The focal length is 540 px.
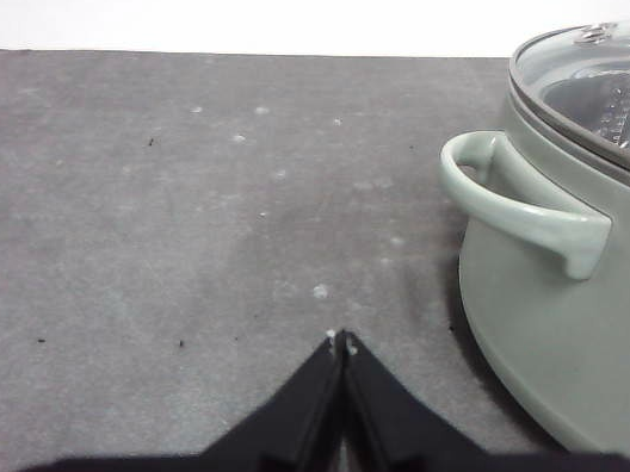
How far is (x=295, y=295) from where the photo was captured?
0.324 metres

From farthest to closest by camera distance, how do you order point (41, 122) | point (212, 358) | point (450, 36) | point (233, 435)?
point (450, 36), point (41, 122), point (212, 358), point (233, 435)

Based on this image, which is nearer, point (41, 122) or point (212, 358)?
point (212, 358)

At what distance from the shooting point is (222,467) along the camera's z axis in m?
0.056

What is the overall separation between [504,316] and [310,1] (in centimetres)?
57.8

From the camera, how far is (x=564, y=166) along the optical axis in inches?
7.26

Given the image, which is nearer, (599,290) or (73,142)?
(599,290)

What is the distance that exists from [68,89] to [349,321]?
0.456 meters

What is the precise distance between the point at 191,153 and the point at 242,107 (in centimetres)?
11.4

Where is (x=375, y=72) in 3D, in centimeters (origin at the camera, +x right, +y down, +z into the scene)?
(7.5, -20.4, 67.4)

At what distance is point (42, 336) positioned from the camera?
0.966 feet

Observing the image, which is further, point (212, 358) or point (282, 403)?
point (212, 358)

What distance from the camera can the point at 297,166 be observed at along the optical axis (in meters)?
0.461

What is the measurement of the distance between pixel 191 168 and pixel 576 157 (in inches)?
13.21

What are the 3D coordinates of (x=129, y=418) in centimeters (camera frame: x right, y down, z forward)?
(-8.4, 8.4, 25.2)

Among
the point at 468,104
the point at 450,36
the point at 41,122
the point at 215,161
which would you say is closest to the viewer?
the point at 215,161

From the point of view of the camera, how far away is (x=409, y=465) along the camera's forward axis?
6.2cm

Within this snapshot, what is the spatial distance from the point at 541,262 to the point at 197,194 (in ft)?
0.928

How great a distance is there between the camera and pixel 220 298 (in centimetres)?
32.0

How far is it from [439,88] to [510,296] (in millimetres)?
453

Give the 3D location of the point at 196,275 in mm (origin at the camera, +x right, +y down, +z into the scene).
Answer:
(-73, 25, 338)

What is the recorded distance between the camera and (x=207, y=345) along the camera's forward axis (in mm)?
290

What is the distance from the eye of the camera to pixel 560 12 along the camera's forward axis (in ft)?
2.332
